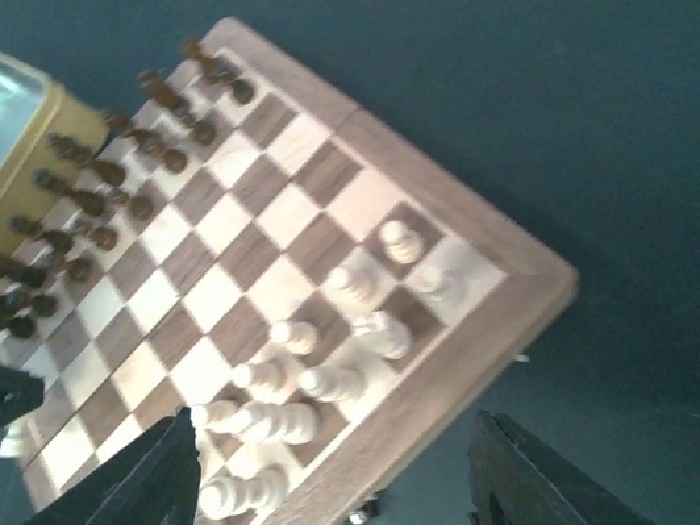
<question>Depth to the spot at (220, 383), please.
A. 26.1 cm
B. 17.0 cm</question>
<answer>A.</answer>
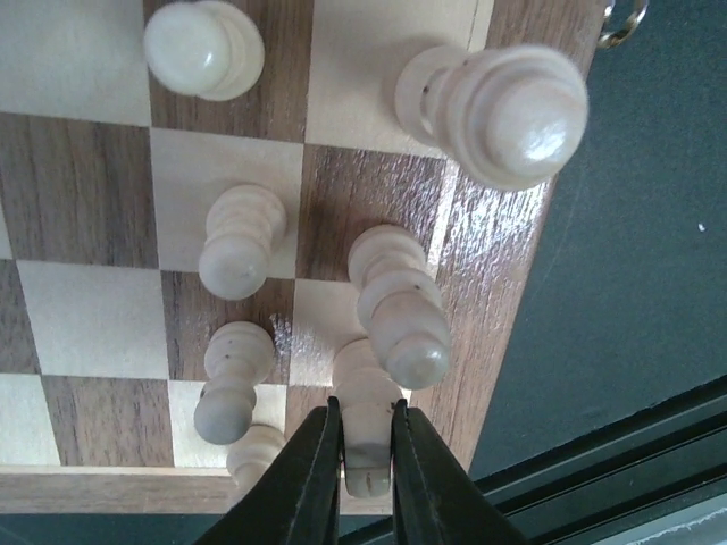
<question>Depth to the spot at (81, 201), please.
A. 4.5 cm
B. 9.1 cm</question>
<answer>B.</answer>
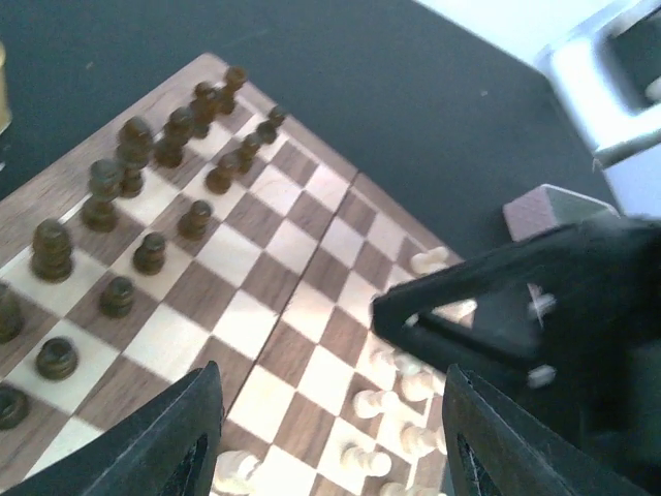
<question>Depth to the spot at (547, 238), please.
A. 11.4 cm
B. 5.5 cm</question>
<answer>A.</answer>
